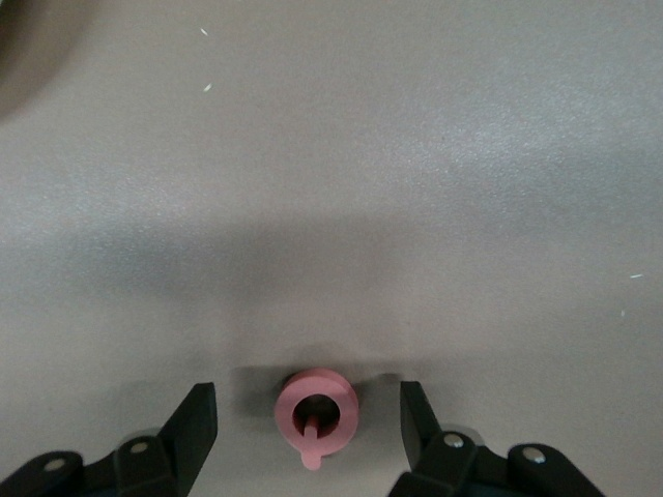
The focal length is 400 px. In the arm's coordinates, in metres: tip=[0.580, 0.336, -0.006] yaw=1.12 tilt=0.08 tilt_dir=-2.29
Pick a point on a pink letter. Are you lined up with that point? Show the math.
Pink letter: at (316, 417)
Spot straight below the gripper: (307, 395)
Error right in the image ≈ 0.004 m
Error up in the image ≈ -0.008 m
Image right, in the arm's axes = (cos(yaw), sin(yaw)) = (cos(1.12), sin(1.12)) = (0.436, 0.900)
Image up, in the arm's axes = (-sin(yaw), cos(yaw)) = (-0.900, 0.436)
Move = error right · image right + error up · image up = 0.004 · (0.436, 0.900) + (-0.008) · (-0.900, 0.436) = (0.009, 0.000) m
Target = tip + move = (0.580, 0.336) + (0.009, 0.000) = (0.589, 0.336) m
Distance to move = √(0.009² + 0.000²) = 0.009 m
Lined up (within 0.02 m)? 0.009 < 0.02, so yes
